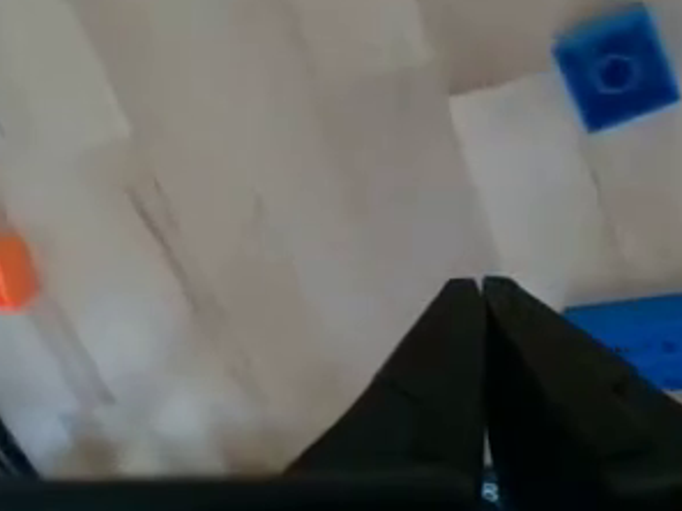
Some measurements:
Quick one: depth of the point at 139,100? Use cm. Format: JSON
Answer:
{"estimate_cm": 33.2}
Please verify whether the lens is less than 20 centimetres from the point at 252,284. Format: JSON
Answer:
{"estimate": false}
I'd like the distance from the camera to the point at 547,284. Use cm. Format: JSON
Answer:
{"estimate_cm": 30.7}
